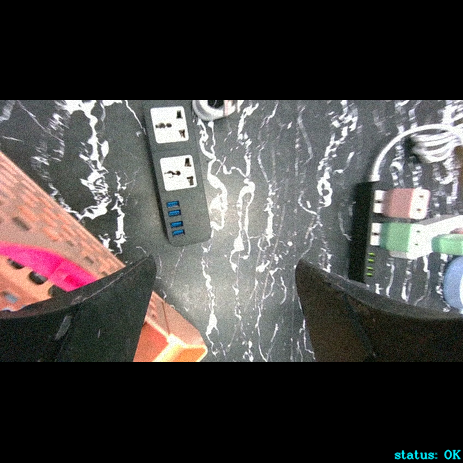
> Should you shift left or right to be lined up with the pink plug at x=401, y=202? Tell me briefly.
For the pink plug at x=401, y=202, it's right.
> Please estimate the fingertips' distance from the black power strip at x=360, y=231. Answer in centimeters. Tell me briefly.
The black power strip at x=360, y=231 is 30.3 centimeters away.
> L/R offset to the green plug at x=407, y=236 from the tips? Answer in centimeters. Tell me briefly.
Roughly 25.1 centimeters right for the green plug at x=407, y=236.
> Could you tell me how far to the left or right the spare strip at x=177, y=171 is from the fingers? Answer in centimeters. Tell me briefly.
About 5.1 centimeters left, I think.
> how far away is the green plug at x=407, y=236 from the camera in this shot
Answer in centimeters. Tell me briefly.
Roughly 32.2 centimeters.
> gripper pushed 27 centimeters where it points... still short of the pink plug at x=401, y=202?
no
